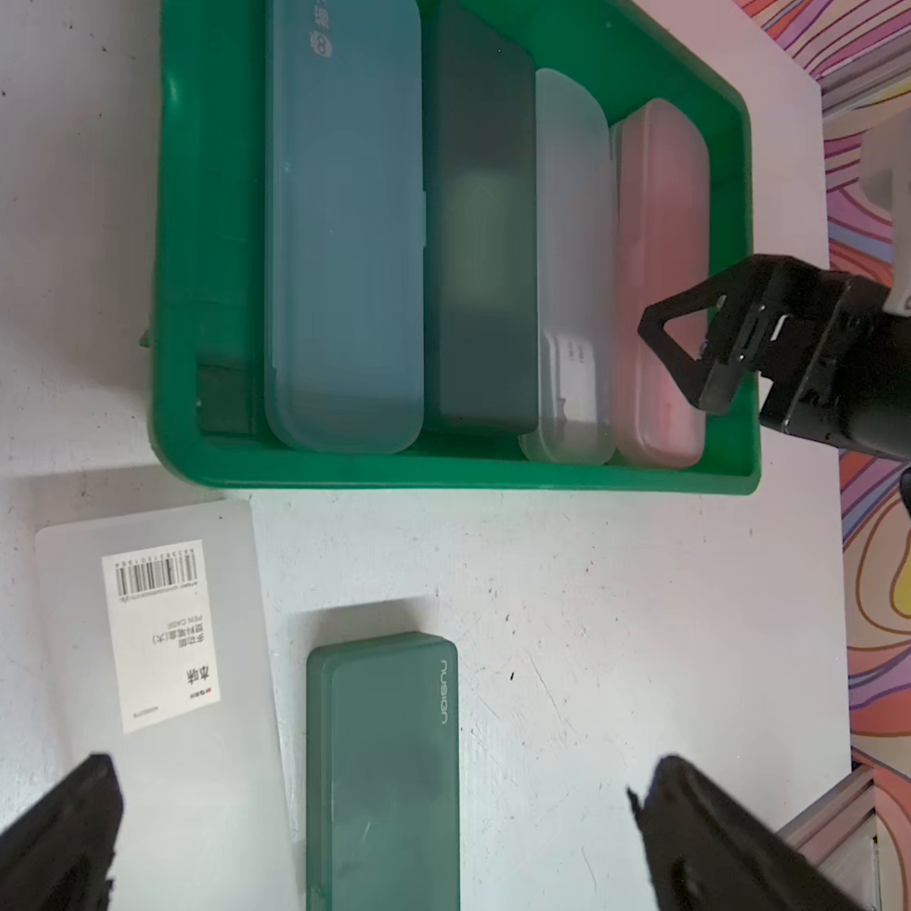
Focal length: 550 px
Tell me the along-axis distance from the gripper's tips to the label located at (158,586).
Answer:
3.4 inches.
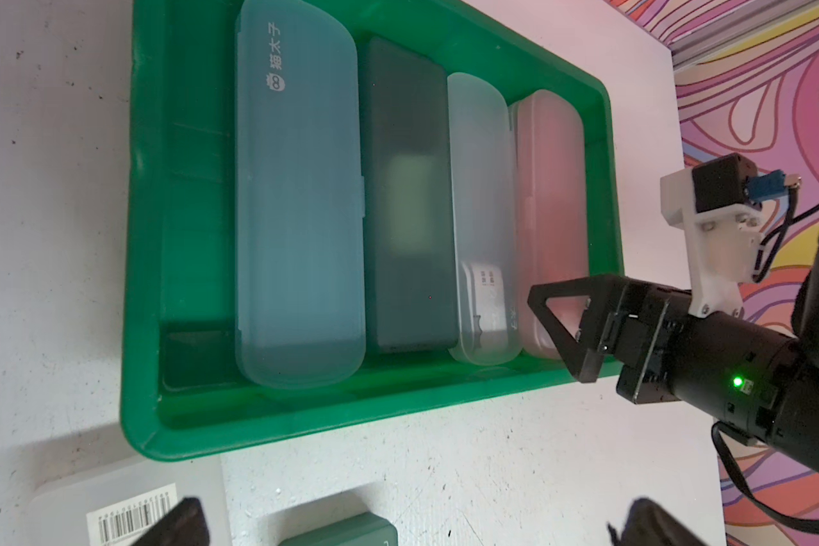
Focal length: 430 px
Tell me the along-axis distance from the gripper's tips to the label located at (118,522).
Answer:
2.2 inches.
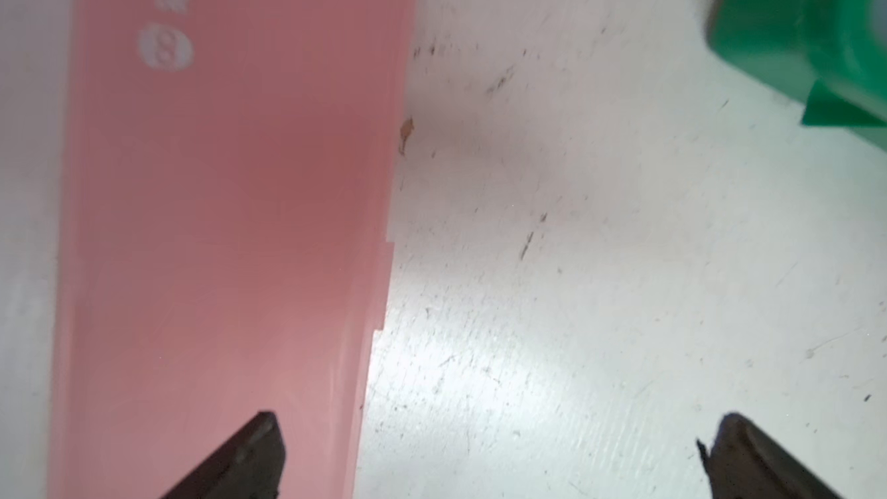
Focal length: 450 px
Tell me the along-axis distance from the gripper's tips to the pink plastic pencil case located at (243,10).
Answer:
2.3 inches.
